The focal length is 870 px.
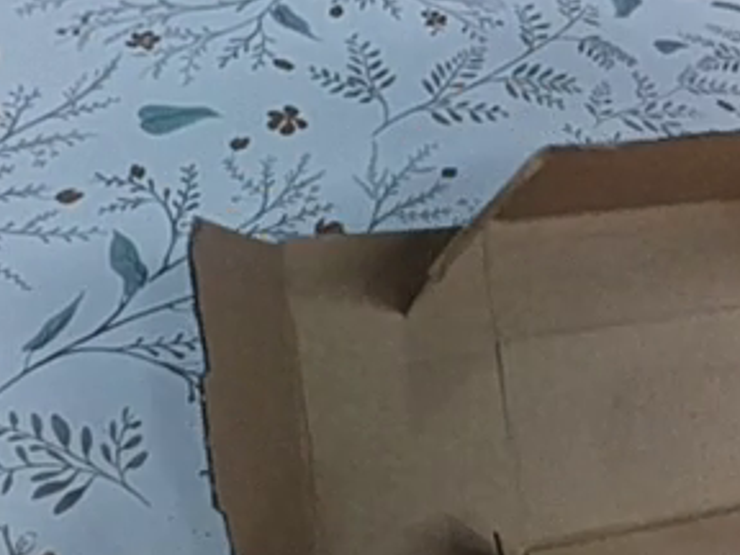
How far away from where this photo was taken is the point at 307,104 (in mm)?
358

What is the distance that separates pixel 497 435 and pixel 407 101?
0.564ft

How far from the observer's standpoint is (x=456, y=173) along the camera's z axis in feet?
1.130

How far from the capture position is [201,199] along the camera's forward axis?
0.317 metres

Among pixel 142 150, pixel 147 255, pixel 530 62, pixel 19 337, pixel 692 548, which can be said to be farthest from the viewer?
pixel 530 62

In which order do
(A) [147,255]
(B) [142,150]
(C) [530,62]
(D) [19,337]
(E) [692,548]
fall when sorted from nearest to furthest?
(E) [692,548] → (D) [19,337] → (A) [147,255] → (B) [142,150] → (C) [530,62]

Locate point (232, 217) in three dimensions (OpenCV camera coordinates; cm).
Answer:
(-5.0, -2.2, 31.4)

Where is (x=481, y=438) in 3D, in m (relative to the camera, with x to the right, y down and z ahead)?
(0.032, 0.046, 0.245)

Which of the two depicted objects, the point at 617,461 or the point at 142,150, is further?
the point at 142,150

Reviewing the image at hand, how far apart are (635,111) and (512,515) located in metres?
0.221

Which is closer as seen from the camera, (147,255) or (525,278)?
(525,278)

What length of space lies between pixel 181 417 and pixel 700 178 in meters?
0.169

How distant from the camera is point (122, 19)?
0.378 m

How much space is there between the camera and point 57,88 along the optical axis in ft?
1.130

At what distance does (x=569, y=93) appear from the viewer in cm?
38.8

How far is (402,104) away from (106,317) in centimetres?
15.8

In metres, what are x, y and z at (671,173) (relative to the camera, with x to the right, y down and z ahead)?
(0.083, -0.029, 0.231)

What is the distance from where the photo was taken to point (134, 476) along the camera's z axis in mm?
246

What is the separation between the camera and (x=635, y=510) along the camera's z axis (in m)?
0.247

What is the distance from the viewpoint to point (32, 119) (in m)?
0.331

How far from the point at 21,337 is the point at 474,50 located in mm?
242

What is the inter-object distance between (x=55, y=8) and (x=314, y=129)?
144 mm
